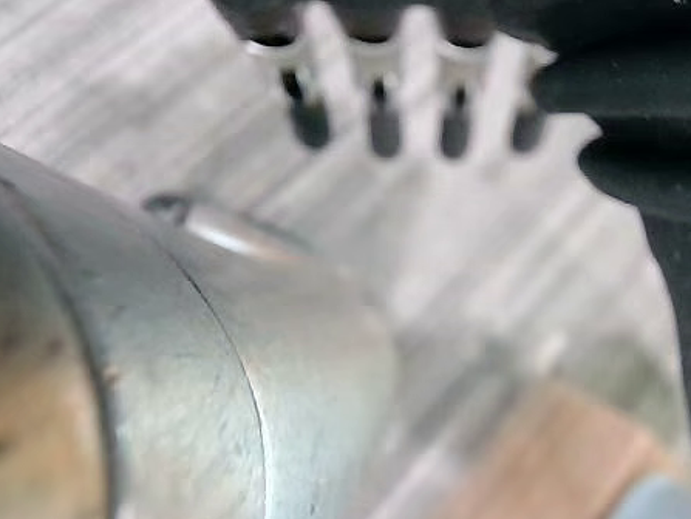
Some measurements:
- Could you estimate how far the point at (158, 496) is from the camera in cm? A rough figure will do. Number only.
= 11
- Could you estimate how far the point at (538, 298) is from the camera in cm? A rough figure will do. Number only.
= 57
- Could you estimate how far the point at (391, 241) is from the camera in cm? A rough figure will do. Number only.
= 53
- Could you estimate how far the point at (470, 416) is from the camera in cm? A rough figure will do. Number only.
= 57
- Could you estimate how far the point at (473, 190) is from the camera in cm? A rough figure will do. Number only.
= 54
